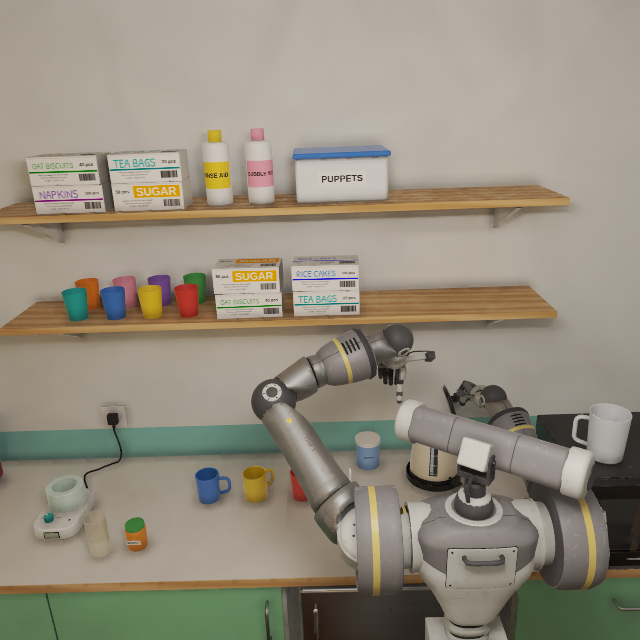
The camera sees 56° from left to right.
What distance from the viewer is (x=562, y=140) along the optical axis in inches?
69.84

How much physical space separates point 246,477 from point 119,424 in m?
0.523

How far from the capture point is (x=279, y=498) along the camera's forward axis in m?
1.906

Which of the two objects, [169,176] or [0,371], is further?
[0,371]

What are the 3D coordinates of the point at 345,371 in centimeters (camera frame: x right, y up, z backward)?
(5.4, -10.9, -127.0)

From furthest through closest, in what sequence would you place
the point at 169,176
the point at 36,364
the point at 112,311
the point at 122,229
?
the point at 36,364 > the point at 122,229 > the point at 112,311 > the point at 169,176

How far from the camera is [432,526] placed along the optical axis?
1052 mm

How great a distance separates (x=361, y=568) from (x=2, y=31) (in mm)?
1690

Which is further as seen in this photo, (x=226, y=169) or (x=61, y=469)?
(x=61, y=469)

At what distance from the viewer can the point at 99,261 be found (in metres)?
1.905

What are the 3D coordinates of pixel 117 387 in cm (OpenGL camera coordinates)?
(-69.7, -23.2, -206.1)

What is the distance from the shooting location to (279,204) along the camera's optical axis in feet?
5.396

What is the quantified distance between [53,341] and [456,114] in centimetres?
147.7

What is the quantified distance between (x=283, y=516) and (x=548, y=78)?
4.936ft

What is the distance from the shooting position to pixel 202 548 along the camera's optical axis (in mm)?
1705

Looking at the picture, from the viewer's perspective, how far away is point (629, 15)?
5.438 feet

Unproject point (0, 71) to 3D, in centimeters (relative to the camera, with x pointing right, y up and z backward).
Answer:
(-91.3, 71.0, -170.9)

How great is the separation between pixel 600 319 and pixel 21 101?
1.914m

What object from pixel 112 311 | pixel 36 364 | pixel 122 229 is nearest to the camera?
pixel 112 311

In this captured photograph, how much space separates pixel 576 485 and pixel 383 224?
108.6 cm

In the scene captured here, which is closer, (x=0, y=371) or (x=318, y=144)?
(x=318, y=144)

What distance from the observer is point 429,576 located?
1061 mm

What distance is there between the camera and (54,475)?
2.068 meters
